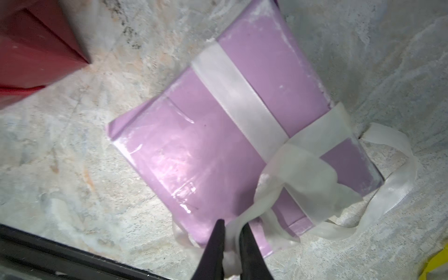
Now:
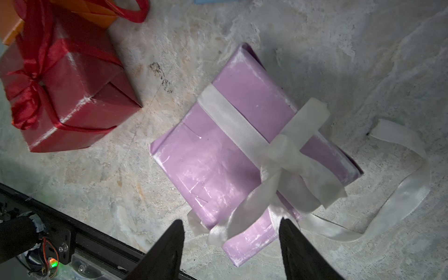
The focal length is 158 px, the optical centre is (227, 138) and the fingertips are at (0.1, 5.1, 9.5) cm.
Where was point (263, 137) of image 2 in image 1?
[283, 129]
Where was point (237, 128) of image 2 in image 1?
[249, 114]
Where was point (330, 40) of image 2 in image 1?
[348, 18]
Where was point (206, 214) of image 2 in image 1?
[195, 223]
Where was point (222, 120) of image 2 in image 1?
[228, 99]
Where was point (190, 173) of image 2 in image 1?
[174, 171]
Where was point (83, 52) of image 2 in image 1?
out of view
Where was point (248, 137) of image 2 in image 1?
[262, 128]
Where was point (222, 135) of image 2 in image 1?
[226, 121]
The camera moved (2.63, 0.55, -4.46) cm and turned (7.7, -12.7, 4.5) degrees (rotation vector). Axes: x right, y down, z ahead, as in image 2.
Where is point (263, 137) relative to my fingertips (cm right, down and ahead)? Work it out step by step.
Match in image 1: (283, 129)
Lens distortion: small
With the camera's turn undone = (283, 129) rotated by (-7.7, 12.7, -4.5) degrees = (326, 144)
Parallax in x = 326 - 263 = 63 px
Pixels from centre = 326 - 227 = 99 px
Depth = (focal length * move right - pixels from centre * move ahead) / parallax = (158 * 2.63 - 99 * (-4.46)) / 63 = (415.54 - (-441.54)) / 63 = 857.08 / 63 = 13.6 cm
Right of the camera = (x - centre x) * depth / focal length = (263 - 227) * 13.6 / 158 = 3.1 cm
Down from the camera = (y - centre y) * depth / focal length = (137 - 138) * 13.6 / 158 = -0.1 cm
From the fingertips = (right, down, depth) - fingertips = (3.1, -0.1, 13.6) - (0.1, 5.1, 9.5) = (3.0, -5.2, 4.1) cm
Would the fingertips close on that exact spot? no
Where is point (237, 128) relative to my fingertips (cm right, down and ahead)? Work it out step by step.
Match in image 1: (249, 114)
Lens distortion: small
With the camera's turn undone = (249, 114) rotated by (-7.7, 12.7, -4.5) degrees = (285, 132)
Parallax in x = 285 - 237 = 48 px
Pixels from centre = 285 - 227 = 58 px
Depth = (focal length * move right - pixels from centre * move ahead) / parallax = (158 * 2.63 - 58 * (-4.46)) / 48 = (415.54 - (-258.68)) / 48 = 674.22 / 48 = 14.0 cm
Right of the camera = (x - centre x) * depth / focal length = (237 - 227) * 14.0 / 158 = 0.9 cm
Down from the camera = (y - centre y) * depth / focal length = (128 - 138) * 14.0 / 158 = -0.9 cm
From the fingertips = (right, down, depth) - fingertips = (0.9, -0.9, 14.0) - (0.1, 5.1, 9.5) = (0.8, -6.0, 4.5) cm
Would the fingertips close on that exact spot? no
